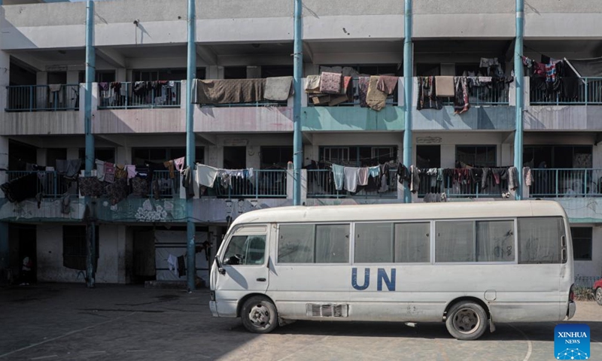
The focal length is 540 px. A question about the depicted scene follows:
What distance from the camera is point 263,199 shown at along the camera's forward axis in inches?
757

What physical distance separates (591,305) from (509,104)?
6.97 metres

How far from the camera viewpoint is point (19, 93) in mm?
21250

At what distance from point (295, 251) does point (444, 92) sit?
9.72 m

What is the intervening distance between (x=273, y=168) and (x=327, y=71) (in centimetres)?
424

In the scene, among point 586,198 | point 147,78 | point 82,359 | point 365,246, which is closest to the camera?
point 82,359

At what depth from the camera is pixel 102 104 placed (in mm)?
20422

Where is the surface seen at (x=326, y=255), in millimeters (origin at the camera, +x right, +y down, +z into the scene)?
(522, 1549, 11258)

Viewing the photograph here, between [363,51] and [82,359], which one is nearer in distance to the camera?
[82,359]

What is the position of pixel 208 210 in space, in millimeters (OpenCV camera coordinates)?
(-3311, 1068, 19547)

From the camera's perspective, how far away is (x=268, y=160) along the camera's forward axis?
2130 centimetres

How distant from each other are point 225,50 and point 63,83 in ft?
24.1

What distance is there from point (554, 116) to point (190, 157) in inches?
497

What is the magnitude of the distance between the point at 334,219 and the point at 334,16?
989 centimetres

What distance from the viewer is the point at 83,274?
2230 cm

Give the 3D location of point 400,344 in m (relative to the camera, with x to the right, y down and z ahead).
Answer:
(1.88, 3.08, 10.23)

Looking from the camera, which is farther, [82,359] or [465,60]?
[465,60]

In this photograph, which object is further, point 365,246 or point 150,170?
point 150,170

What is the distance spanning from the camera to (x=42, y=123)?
2041 cm

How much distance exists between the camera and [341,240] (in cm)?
1123

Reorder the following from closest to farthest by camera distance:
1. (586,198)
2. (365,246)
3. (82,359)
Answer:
1. (82,359)
2. (365,246)
3. (586,198)

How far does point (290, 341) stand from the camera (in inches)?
416

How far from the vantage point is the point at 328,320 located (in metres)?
11.1
